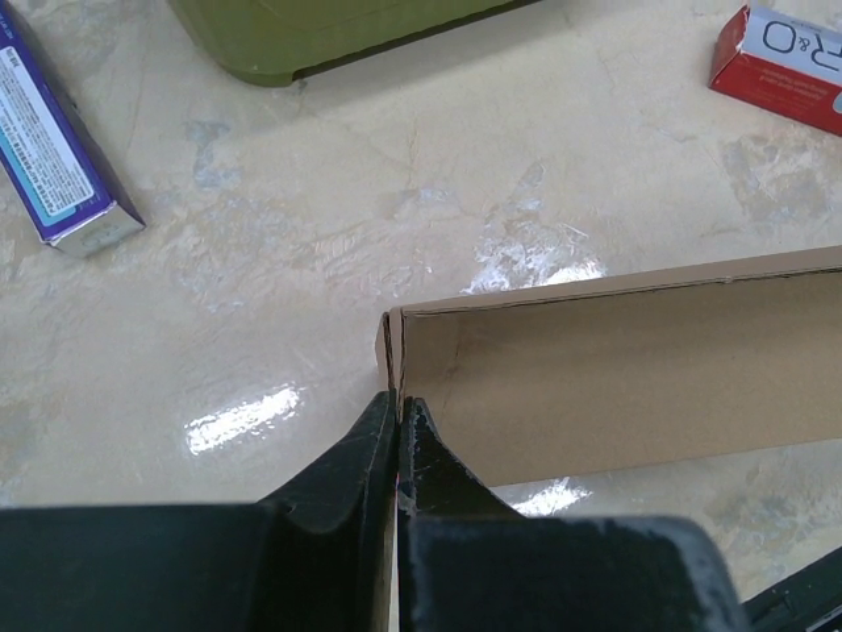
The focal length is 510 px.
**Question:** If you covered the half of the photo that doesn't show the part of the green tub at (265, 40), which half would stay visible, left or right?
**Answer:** left

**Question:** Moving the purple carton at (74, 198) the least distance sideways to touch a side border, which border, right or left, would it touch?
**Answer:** left

